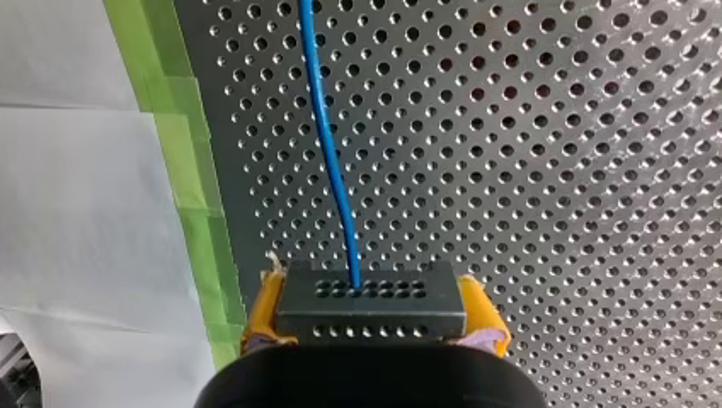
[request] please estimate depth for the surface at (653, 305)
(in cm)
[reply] 39.6 centimetres
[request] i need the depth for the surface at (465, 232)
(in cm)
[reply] 38.9 centimetres
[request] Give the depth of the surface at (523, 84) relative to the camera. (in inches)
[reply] 12.8 inches
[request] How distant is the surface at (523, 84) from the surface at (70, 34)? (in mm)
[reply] 311 millimetres
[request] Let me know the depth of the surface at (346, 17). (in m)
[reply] 0.322 metres
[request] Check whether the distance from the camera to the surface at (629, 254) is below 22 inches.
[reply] yes
